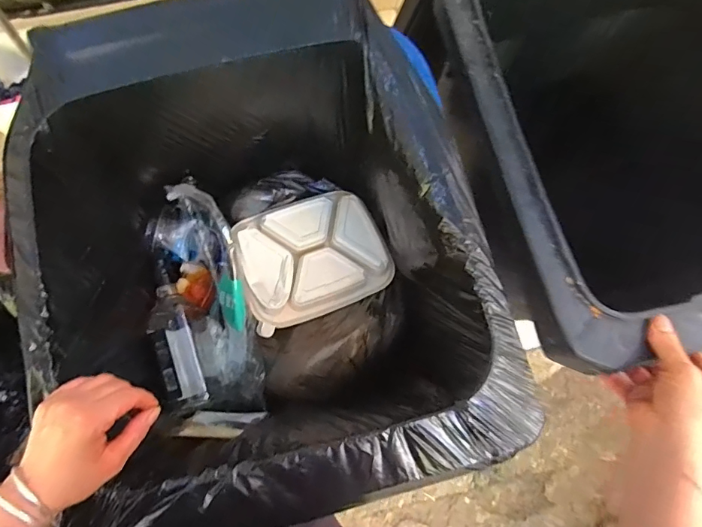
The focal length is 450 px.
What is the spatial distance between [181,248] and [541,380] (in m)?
1.085

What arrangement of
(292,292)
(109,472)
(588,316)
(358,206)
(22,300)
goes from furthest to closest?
(358,206) → (292,292) → (588,316) → (22,300) → (109,472)

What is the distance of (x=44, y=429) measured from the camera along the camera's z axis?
0.357 meters

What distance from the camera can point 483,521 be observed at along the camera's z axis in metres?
1.278

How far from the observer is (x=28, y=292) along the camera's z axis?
41.2 centimetres

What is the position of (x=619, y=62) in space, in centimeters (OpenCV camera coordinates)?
(41.2, -31.3, 74.1)

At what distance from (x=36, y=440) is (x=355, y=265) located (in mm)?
436

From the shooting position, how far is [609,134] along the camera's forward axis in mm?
777

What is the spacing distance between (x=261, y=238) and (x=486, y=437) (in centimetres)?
39.6

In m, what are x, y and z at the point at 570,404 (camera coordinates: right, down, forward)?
(0.598, 0.391, 1.306)

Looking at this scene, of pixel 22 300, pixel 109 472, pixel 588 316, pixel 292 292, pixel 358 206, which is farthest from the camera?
pixel 358 206

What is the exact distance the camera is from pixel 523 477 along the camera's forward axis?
1.286 metres

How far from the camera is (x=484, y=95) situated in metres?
0.508

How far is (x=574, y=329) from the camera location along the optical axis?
0.469 m

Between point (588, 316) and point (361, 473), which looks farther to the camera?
point (588, 316)

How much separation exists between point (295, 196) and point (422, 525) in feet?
3.387

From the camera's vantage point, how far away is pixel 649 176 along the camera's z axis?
2.477 ft

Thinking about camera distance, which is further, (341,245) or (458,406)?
(341,245)

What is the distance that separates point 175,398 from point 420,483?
1.218ft

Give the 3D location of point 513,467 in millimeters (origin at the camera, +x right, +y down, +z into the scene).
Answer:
(432, 554, 1263)

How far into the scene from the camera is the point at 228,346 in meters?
0.701

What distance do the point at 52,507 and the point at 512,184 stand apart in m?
0.523

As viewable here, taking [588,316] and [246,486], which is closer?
[246,486]
